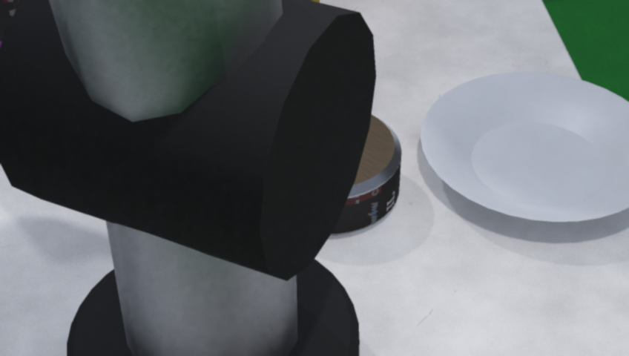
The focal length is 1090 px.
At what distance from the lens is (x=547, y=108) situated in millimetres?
684

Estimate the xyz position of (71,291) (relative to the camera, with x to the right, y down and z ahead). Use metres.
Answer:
(-0.129, 0.060, 0.577)

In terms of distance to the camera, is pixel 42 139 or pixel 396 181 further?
pixel 396 181

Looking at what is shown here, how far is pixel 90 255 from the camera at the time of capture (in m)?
0.598

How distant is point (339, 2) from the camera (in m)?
0.800

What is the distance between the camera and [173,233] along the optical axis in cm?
40.1

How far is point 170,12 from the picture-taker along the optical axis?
34.3cm

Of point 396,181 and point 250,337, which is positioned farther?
point 396,181

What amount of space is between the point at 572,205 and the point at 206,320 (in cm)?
25.8

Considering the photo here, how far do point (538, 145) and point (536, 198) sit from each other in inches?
1.94

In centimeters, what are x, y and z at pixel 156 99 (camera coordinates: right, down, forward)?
(-5.4, -2.7, 37.0)

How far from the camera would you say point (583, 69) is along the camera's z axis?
6.920 ft

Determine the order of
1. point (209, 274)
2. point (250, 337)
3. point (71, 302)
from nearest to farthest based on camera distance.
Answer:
point (209, 274) < point (250, 337) < point (71, 302)

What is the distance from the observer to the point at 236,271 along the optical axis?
0.435 meters

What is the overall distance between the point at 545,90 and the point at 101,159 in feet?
1.229

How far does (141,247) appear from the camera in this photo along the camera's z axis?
430 mm

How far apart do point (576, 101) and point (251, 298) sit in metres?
0.315

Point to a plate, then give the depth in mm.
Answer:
(532, 145), 663 mm
